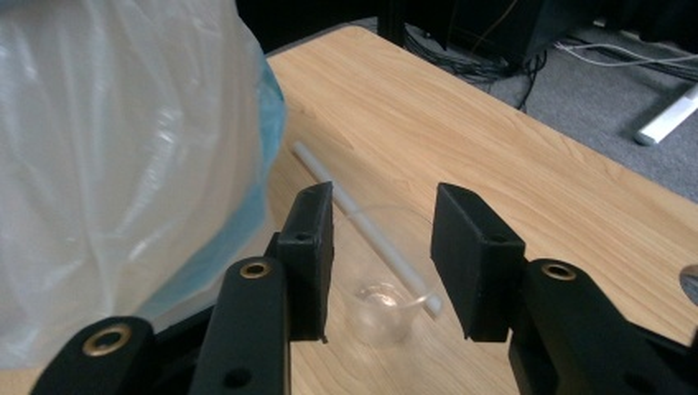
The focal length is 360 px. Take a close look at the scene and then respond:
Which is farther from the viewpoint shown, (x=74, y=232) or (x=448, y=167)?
(x=448, y=167)

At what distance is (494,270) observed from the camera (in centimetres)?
7.5

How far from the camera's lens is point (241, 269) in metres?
0.071

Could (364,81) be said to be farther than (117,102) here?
Yes

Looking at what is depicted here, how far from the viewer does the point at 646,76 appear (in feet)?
4.945

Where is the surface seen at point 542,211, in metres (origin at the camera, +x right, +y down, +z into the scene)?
(0.184, 0.014, 0.338)

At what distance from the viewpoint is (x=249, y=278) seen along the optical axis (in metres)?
0.068

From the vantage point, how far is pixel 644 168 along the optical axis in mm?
1173

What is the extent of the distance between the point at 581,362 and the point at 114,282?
0.500 ft

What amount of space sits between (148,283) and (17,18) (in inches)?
4.10

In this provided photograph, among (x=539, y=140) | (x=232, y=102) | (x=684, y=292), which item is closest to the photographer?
(x=232, y=102)

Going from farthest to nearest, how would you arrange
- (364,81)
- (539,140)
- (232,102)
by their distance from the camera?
(364,81)
(539,140)
(232,102)

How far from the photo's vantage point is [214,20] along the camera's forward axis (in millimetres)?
128

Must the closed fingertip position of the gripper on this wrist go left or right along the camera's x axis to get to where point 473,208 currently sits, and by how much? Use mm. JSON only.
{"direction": "right", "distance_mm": 22}

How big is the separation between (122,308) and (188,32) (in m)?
0.115

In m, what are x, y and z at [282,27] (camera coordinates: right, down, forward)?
(-0.255, -0.656, 1.378)

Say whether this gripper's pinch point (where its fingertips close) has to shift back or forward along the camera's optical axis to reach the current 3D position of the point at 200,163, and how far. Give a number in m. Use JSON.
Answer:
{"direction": "forward", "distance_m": 0.029}

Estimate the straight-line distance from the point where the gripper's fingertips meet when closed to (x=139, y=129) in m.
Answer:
0.084

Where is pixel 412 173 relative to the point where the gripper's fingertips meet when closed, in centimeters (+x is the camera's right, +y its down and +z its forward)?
(5.8, -3.1, 26.2)

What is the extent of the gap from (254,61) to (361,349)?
0.697ft

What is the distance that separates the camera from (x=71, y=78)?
0.331 ft

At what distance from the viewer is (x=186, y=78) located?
0.409 feet

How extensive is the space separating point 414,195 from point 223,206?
21.9 centimetres

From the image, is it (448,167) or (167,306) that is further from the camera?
(448,167)

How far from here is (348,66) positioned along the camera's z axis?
0.514 meters

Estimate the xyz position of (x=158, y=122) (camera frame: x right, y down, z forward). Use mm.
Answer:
(-65, -26, 123)

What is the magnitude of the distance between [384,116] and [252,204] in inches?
10.55
